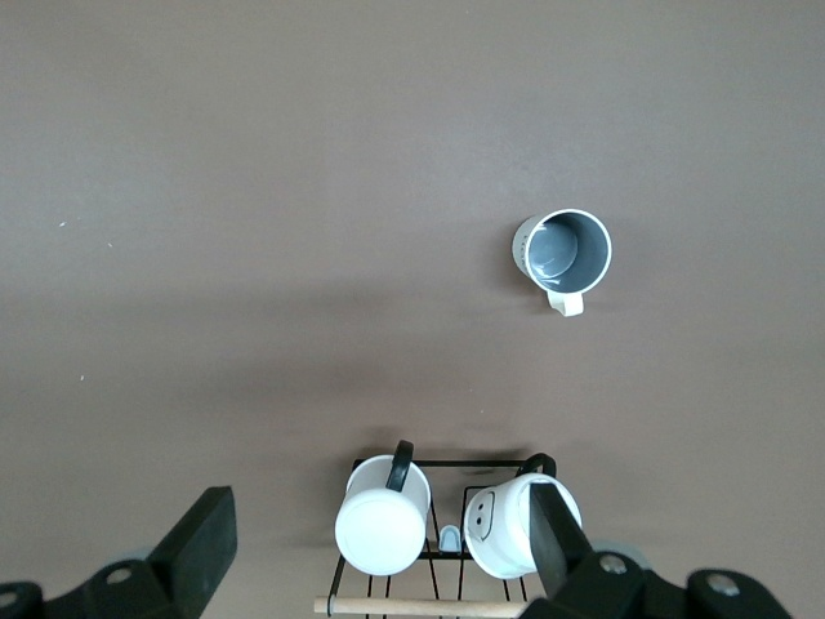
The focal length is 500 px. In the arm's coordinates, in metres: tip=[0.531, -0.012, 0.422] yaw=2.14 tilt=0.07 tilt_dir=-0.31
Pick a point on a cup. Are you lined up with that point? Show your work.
Cup: at (382, 515)
Where the gripper would land: (421, 305)
Offset right in the image ≈ -0.034 m
Offset up in the image ≈ -0.178 m
Image right, in the arm's axes = (cos(yaw), sin(yaw)) = (cos(2.14), sin(2.14)) = (-0.539, 0.842)
Image up, in the arm's axes = (-sin(yaw), cos(yaw)) = (-0.842, -0.539)
Move = offset right × image right + offset up × image up = -0.034 × (-0.539, 0.842) + (-0.178) × (-0.842, -0.539) = (0.168, 0.067) m
Goal = tip + move = (0.531, -0.012) + (0.168, 0.067) = (0.699, 0.055) m
Distance to move = √(0.168² + 0.067²) = 0.181 m
Lined up (within 0.02 m)? 0.181 ≥ 0.02, so no
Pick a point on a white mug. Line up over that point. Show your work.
White mug: at (496, 516)
Where the gripper would land: (421, 305)
Offset right in the image ≈ 0.076 m
Offset up in the image ≈ -0.195 m
Image right, in the arm's axes = (cos(yaw), sin(yaw)) = (cos(2.14), sin(2.14)) = (-0.539, 0.842)
Image up, in the arm's axes = (-sin(yaw), cos(yaw)) = (-0.842, -0.539)
Move = offset right × image right + offset up × image up = 0.076 × (-0.539, 0.842) + (-0.195) × (-0.842, -0.539) = (0.123, 0.169) m
Goal = tip + move = (0.531, -0.012) + (0.123, 0.169) = (0.654, 0.157) m
Distance to move = √(0.123² + 0.169²) = 0.209 m
Lined up before the move (within 0.02 m)? 0.209 ≥ 0.02, so no
